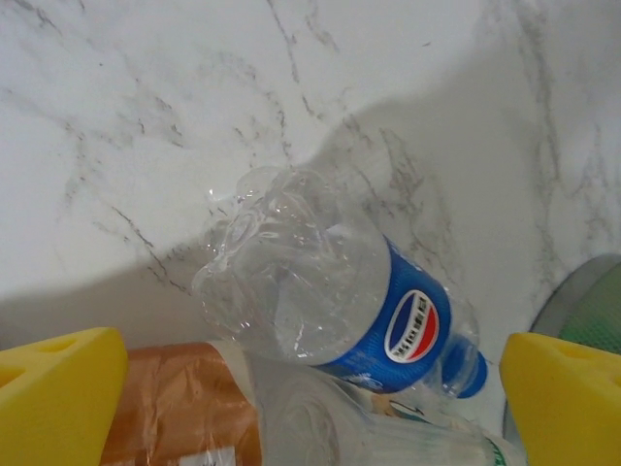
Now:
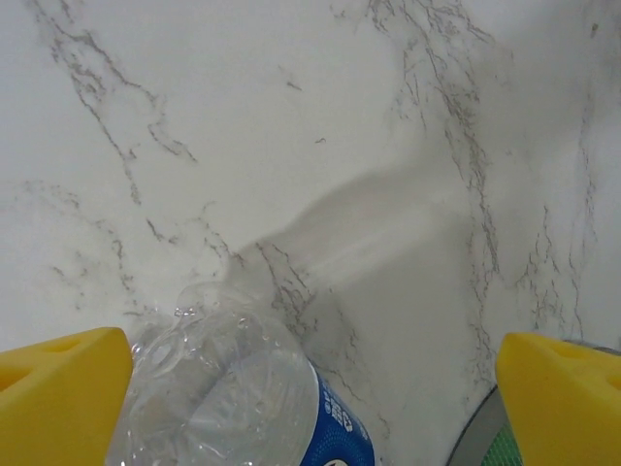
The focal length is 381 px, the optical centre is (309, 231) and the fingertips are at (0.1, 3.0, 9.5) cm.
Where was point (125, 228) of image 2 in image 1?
[287, 101]
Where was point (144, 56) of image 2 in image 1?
out of view
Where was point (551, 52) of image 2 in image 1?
out of view
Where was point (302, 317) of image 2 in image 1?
[412, 198]
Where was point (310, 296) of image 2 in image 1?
[418, 180]
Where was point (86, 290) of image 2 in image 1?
[257, 152]
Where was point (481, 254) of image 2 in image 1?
[546, 163]
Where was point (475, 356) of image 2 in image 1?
[541, 257]
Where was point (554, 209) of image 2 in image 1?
[604, 130]
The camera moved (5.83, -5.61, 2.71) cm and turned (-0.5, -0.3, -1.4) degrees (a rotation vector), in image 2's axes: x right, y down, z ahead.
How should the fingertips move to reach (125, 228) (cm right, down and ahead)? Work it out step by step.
Same point in image 1: (287, 101)
Lens distortion: small
Corrected for the turn = (287, 101) rotated by (0.5, 0.3, 1.4) degrees = (292, 97)
Parallax in x = 292 - 125 = 167 px
Pixels from centre = 292 - 309 = -17 px
Depth = (focal length * move right - pixels from centre * move ahead) / parallax = (381 * 5.83 - (-17) * 2.71) / 167 = (2221.23 - (-46.07)) / 167 = 2267.3 / 167 = 13.6 cm
Right of the camera = (x - centre x) * depth / focal length = (125 - 309) * 13.6 / 381 = -6.6 cm
Down from the camera = (y - centre y) * depth / focal length = (228 - 231) * 13.6 / 381 = -0.1 cm
Offset = (right, down, depth) - fingertips = (-6.6, -0.1, 13.6) - (0.1, 3.0, 9.5) = (-6.7, -3.1, 4.1) cm
Would closing now pinch that exact spot? no
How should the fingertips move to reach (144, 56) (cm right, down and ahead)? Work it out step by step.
Same point in image 1: out of view, so can't triangulate
Estimated depth: about 12.9 cm
Right of the camera = (x - centre x) * depth / focal length = (144 - 309) * 12.9 / 381 = -5.6 cm
Down from the camera = (y - centre y) * depth / focal length = (56 - 231) * 12.9 / 381 = -5.9 cm
Offset = (right, down, depth) - fingertips = (-5.6, -5.9, 12.9) - (0.1, 3.0, 9.5) = (-5.7, -8.9, 3.4) cm
Would closing now pinch that exact spot? no
